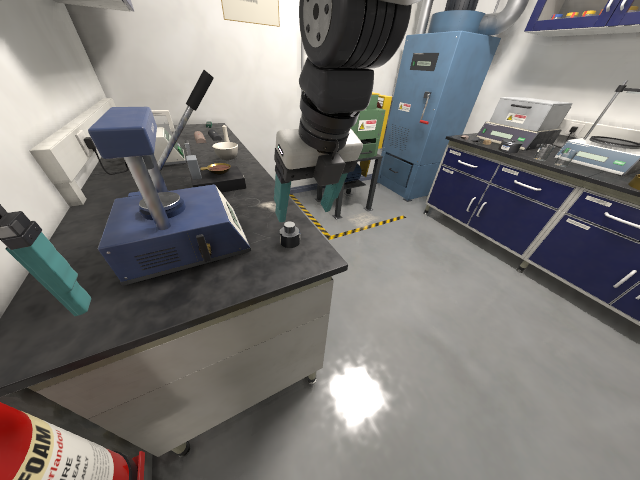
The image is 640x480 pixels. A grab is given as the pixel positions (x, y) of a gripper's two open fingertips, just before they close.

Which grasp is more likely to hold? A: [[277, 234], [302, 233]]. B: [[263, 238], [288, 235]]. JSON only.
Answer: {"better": "A", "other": "finger_hits_object"}

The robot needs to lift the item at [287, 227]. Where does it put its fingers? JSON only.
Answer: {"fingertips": [[277, 235], [302, 233]]}

